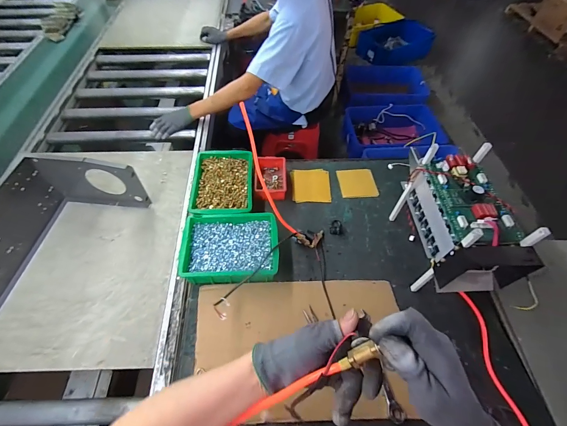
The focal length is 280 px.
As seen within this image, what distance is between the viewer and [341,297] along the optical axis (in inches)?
28.75

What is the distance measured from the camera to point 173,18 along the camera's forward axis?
5.373 feet

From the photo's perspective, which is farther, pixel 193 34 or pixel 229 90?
pixel 193 34

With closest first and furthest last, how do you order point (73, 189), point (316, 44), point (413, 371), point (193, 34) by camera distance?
point (413, 371) < point (73, 189) < point (316, 44) < point (193, 34)

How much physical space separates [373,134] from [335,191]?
4.463 ft

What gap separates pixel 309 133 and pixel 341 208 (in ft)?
2.262

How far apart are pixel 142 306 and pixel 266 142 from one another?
39.12 inches

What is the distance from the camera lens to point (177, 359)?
2.051ft

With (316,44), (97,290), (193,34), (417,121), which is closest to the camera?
(97,290)

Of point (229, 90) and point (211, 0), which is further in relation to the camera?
point (211, 0)

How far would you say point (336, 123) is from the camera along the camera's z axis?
79.98 inches

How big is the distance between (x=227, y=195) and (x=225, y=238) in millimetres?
134

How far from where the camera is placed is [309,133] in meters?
1.447

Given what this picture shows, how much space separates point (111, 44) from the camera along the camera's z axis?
4.752ft

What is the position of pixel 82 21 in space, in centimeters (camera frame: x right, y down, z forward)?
(-111.4, -105.9, 148.0)

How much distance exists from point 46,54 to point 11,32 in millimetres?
532

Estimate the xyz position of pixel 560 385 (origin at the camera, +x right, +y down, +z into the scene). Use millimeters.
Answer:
(591, 367, 652)

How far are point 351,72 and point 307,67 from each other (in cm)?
147.5

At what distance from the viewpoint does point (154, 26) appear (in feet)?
5.164

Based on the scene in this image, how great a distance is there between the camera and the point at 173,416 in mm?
320

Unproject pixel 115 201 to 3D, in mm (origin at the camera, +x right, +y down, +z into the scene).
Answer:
(-527, -36, 852)

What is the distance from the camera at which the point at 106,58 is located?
1.361m

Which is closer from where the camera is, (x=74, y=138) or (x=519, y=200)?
(x=74, y=138)
